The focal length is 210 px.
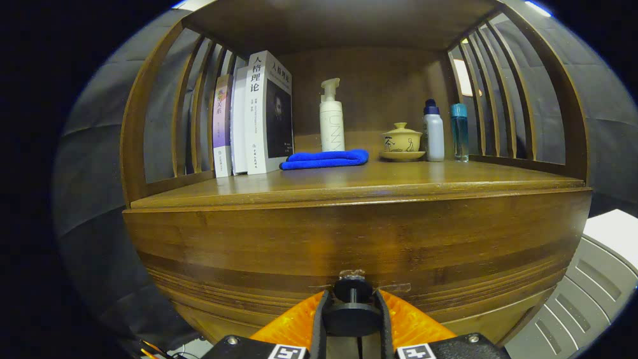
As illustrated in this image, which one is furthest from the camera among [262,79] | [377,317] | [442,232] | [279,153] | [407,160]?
[279,153]

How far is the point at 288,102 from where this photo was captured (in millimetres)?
437

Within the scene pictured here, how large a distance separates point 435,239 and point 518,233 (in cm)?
8.2

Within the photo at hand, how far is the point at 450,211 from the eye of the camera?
11.7 cm

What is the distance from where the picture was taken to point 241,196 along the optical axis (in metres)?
0.150

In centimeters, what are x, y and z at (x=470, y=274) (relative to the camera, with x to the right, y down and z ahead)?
(11.9, 8.4, 11.6)

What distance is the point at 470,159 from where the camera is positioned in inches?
14.38

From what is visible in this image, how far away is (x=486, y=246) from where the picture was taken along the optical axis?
0.113m

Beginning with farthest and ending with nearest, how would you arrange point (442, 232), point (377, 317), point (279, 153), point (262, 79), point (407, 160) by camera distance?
point (279, 153) > point (407, 160) > point (262, 79) > point (442, 232) > point (377, 317)

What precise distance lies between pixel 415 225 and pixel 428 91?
1.530 ft

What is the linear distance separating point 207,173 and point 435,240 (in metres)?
0.373

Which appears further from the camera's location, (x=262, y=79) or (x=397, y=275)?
(x=262, y=79)

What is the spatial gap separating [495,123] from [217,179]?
504mm

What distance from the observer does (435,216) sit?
4.70 inches

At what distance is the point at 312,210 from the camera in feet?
0.440

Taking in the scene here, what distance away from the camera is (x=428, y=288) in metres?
0.125

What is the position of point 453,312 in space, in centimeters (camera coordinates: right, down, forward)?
(11.4, 13.1, 11.6)

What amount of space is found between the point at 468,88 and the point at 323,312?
1.783 ft

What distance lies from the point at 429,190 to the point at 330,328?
118 mm

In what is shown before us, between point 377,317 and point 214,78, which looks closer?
point 377,317

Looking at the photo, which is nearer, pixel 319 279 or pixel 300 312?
pixel 300 312

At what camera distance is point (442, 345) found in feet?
0.142

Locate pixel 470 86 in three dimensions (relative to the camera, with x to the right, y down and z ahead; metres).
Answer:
(0.310, -0.253, 0.320)
